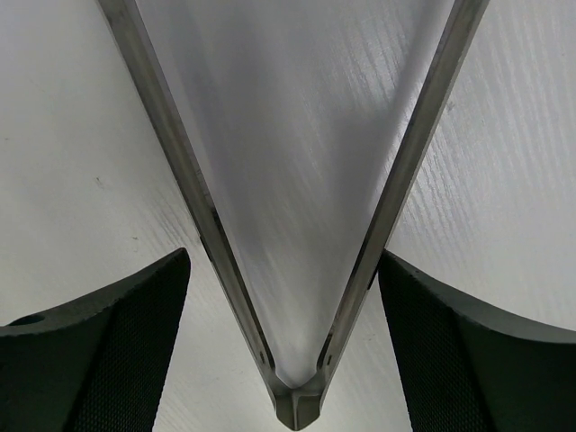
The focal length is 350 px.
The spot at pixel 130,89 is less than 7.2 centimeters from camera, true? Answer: No.
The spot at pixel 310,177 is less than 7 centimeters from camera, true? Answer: No.
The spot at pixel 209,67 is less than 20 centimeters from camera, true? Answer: Yes.
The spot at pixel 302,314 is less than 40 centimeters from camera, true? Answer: Yes.
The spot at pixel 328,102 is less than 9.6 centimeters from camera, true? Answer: No.
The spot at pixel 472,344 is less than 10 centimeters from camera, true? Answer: Yes.
